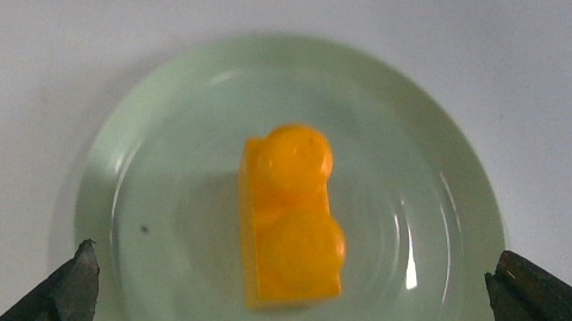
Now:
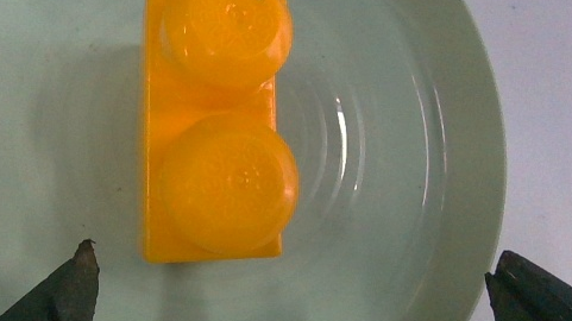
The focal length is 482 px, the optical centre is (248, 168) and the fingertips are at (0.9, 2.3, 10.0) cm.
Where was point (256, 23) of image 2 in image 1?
[311, 155]
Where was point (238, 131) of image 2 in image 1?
[307, 215]
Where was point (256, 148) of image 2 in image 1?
[318, 224]
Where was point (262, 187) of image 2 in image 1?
[324, 245]
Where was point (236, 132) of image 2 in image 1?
[306, 216]
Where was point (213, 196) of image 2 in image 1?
[297, 253]
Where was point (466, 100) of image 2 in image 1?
[468, 188]
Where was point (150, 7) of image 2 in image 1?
[249, 151]
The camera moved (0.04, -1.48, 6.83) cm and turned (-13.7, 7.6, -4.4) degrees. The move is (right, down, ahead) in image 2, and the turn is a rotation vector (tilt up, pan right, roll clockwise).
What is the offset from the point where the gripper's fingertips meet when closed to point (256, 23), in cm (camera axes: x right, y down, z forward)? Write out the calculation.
Match in image 1: (311, 155)
Lens distortion: small
Corrected for the turn = (311, 155) rotated by (13.7, -7.6, 4.4) degrees = (253, 40)
Parallax in y = 40 - 23 = 17 px
Pixels from centre = 40 - 168 = -128 px
Depth = (focal length * move down - pixels from centre * move ahead) / parallax = (482 * (-1.48) - (-128) * 6.83) / 17 = (-713.36 - (-874.24)) / 17 = 160.88 / 17 = 9.5 cm
Right of the camera = (x - centre x) * depth / focal length = (256 - 248) * 9.5 / 482 = 0.2 cm
Down from the camera = (y - centre y) * depth / focal length = (23 - 168) * 9.5 / 482 = -2.9 cm
From the fingertips = (right, down, depth) - fingertips = (0.2, -2.9, 9.5) - (0.9, 2.3, 10.0) = (-0.7, -5.2, -0.5) cm
If I closed now, would that point be between the fingertips? no
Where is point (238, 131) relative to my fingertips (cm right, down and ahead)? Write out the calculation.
Match in image 1: (307, 215)
Lens distortion: small
Corrected for the turn = (307, 215) rotated by (13.7, -7.6, 4.4) degrees = (243, 101)
Parallax in y = 101 - 131 = -30 px
Pixels from centre = 101 - 168 = -67 px
Depth = (focal length * move down - pixels from centre * move ahead) / parallax = (482 * (-1.48) - (-67) * 6.83) / (-30) = (-713.36 - (-457.61)) / (-30) = -255.75 / (-30) = 8.5 cm
Right of the camera = (x - centre x) * depth / focal length = (238 - 248) * 8.5 / 482 = -0.2 cm
Down from the camera = (y - centre y) * depth / focal length = (131 - 168) * 8.5 / 482 = -0.7 cm
From the fingertips = (right, down, depth) - fingertips = (-0.2, -0.7, 8.5) - (0.9, 2.3, 10.0) = (-1.1, -3.0, -1.5) cm
If I closed now, would that point be between the fingertips? no
